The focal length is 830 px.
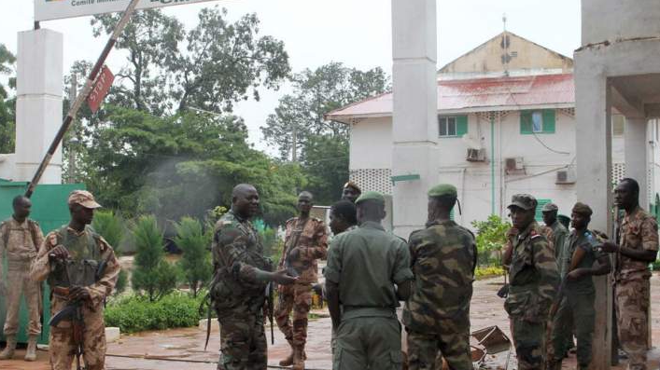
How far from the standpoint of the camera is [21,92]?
1239 cm

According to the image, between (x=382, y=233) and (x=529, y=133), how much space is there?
85.0 ft

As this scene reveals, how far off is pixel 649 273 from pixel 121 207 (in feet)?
95.1

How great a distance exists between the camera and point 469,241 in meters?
5.87

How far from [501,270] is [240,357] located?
21.2 m

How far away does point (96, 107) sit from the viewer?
1093 centimetres

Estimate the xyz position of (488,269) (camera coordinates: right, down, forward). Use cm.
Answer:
(503, 269, 2651)

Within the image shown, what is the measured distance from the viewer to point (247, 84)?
133ft

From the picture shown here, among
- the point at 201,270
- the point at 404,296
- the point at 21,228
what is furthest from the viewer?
the point at 201,270

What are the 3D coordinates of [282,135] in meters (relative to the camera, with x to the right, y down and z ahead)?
(-3.57, -3.71, 62.02)

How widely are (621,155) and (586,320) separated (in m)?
22.5

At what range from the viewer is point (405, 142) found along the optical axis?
10.2 m

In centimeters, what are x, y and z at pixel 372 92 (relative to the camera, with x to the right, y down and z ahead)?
(315, -680, 6106)

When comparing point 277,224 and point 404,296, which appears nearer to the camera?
point 404,296

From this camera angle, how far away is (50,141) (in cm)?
1219

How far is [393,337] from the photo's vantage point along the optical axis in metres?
5.43

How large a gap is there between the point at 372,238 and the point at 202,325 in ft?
29.8

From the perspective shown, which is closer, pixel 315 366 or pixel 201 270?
pixel 315 366

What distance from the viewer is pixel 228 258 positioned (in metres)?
6.27

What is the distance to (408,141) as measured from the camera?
10136 mm

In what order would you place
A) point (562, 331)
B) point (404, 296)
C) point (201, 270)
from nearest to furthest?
point (404, 296)
point (562, 331)
point (201, 270)

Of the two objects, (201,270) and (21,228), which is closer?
(21,228)

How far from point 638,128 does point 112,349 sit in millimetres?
7670
